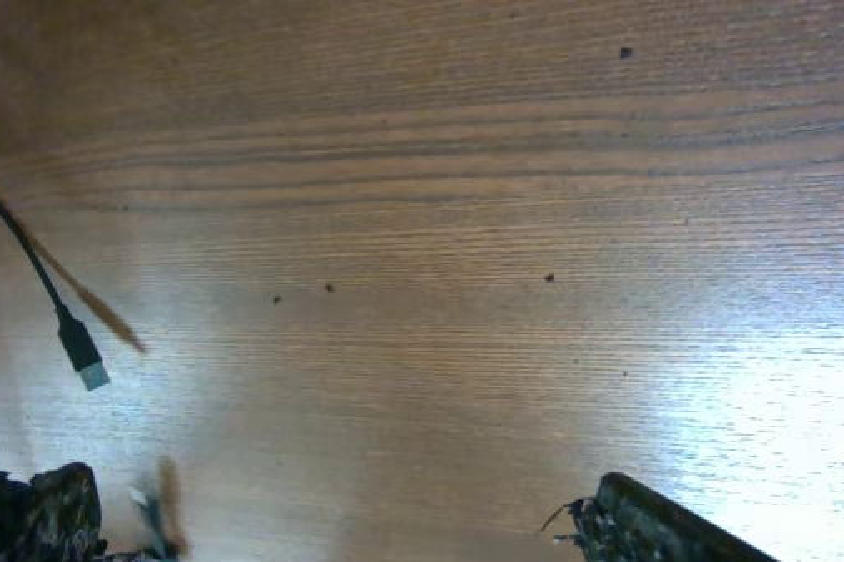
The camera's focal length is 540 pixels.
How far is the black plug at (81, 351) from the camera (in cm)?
32.3
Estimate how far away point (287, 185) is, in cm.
24.3
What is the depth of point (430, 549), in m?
0.299
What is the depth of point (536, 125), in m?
0.207
